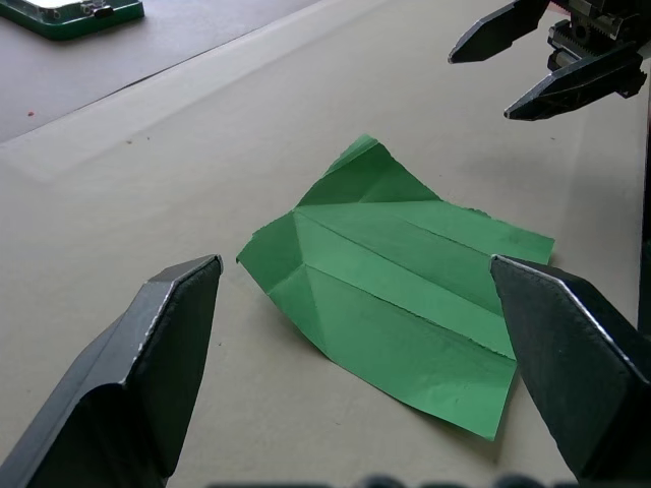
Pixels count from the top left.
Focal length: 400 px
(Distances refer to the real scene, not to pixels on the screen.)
Q: need distance point <161, 277> to point <245, 112>
A: ~10.5 inches.
Q: Estimate depth: point <591, 32>.
A: ~9.3 inches.
Q: farther from camera: point <149, 258> than point <243, 121>? Reply YES or NO.
A: NO.
